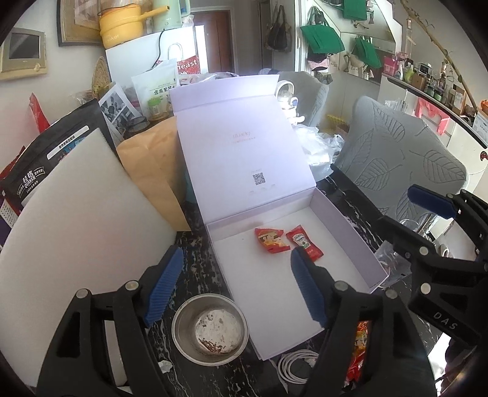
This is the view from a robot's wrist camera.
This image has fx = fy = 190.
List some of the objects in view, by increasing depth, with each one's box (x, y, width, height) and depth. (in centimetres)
metal bowl: [172, 294, 77, 72]; 22.5 cm
brown paper bag: [117, 117, 73, 114]; 23.5 cm
red snack packet: [255, 228, 36, 25]; 30.2 cm
red snack packet: [286, 225, 37, 37]; 32.4 cm
white cardboard box: [171, 75, 215, 285]; 32.4 cm
clear plastic bag: [293, 124, 51, 57]; 36.3 cm
white food pouch: [131, 59, 49, 62]; 48.8 cm
gray chair: [279, 71, 50, 56]; 53.9 cm
clear plastic bag: [179, 72, 60, 14]; 72.0 cm

